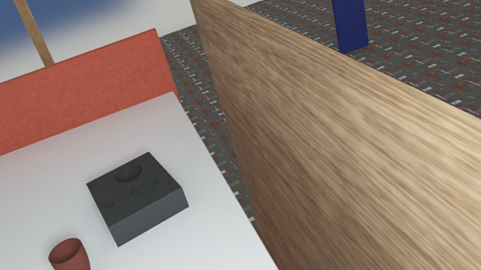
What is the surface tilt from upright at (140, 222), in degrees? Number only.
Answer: 0
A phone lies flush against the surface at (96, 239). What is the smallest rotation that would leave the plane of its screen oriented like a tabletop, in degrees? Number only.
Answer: 0
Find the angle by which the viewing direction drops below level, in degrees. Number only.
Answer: 31
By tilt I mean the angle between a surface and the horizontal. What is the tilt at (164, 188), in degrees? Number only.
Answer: 0
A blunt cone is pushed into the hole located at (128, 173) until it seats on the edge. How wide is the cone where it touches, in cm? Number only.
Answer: 5.0
